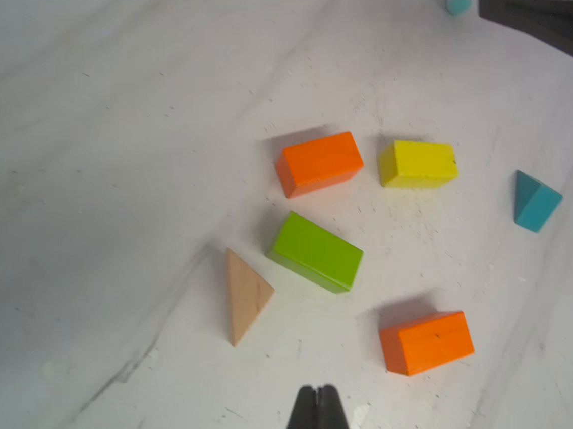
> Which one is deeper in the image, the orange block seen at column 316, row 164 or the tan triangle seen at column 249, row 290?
The orange block is more distant.
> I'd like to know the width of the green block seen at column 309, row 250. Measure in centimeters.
The green block seen at column 309, row 250: about 3.4 cm.
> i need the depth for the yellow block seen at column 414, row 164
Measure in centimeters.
It's about 28.3 cm away.
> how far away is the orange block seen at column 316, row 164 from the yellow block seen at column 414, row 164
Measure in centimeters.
My estimate is 8.7 cm.
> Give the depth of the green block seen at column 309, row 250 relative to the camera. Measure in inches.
Depth: 9.2 in.
